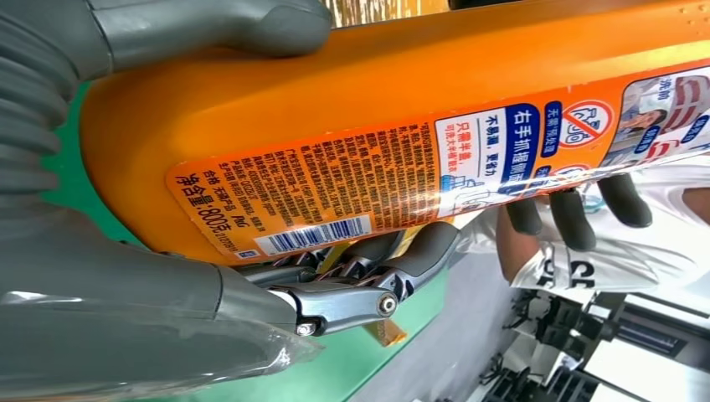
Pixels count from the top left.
In this picture, how far from the camera is the bottle near <378, 126>?
0.109 m
In this image, which is closer: the spot at pixel <190, 110> or the spot at pixel <377, 177>?
the spot at pixel <190, 110>
Between the bottle near <378, 126> and the spot at pixel <323, 133>, how far is it?
0.016 m
How far away from the viewer does the spot at pixel <206, 139> sit?
0.103 m
Can you tell how far the spot at pixel <323, 133> is from the camera?
0.107 m
Find the depth of the spot at pixel <459, 100>.
0.109 m
